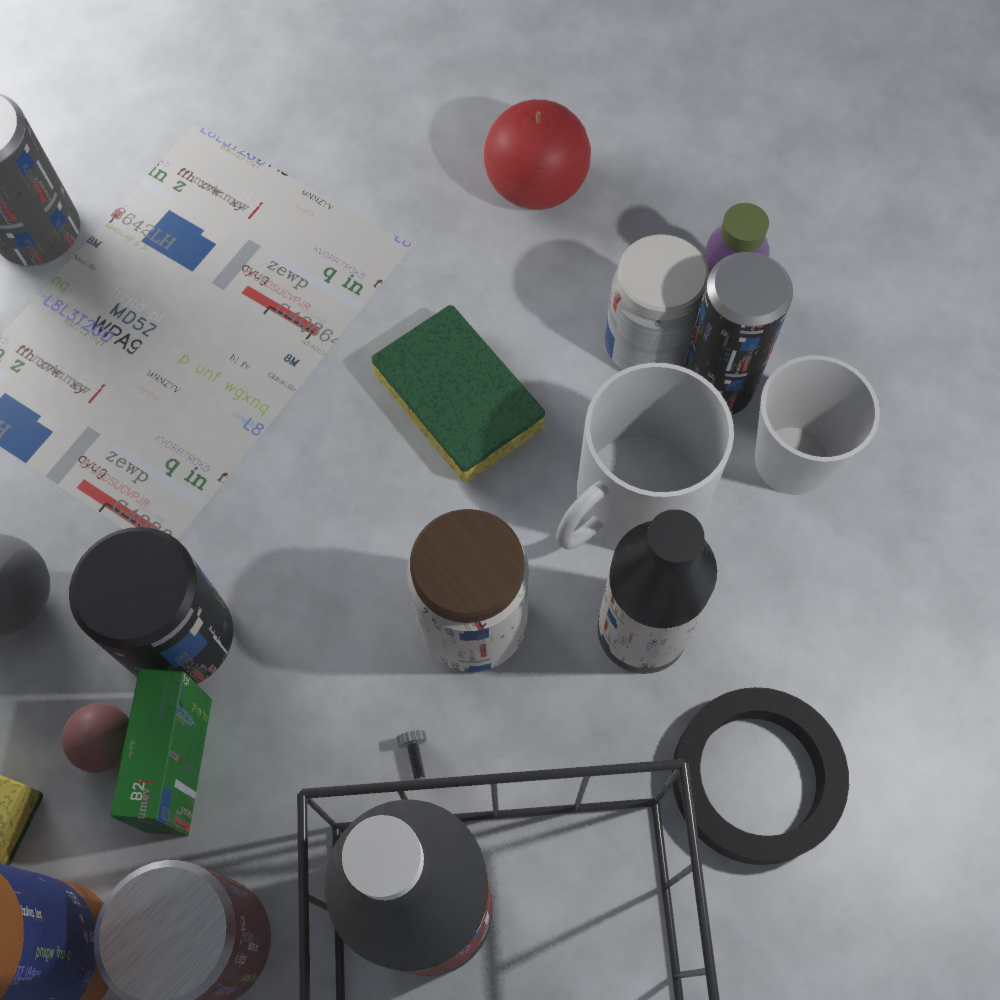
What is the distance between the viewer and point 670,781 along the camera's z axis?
680 mm

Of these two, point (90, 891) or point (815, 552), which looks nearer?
point (90, 891)

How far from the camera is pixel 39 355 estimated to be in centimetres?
88.9

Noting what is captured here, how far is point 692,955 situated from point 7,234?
67.4cm

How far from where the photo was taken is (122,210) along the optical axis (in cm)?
93.6

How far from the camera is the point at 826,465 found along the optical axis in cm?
77.2

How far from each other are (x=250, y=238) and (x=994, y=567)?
0.58 m

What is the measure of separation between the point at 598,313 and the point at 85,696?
0.45 metres

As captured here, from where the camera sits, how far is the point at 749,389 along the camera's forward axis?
0.83 meters

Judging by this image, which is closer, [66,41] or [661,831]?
[661,831]

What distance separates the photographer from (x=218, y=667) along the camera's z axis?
795 mm

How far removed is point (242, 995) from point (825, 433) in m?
0.52

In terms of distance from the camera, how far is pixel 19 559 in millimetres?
770

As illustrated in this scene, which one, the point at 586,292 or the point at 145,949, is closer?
the point at 145,949

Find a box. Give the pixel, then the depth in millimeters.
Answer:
(162, 753), 705 millimeters

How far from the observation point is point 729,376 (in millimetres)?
806

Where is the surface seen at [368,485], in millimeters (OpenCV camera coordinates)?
(-91, -10, 848)

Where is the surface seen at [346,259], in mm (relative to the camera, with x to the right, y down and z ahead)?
(-115, -181, 918)
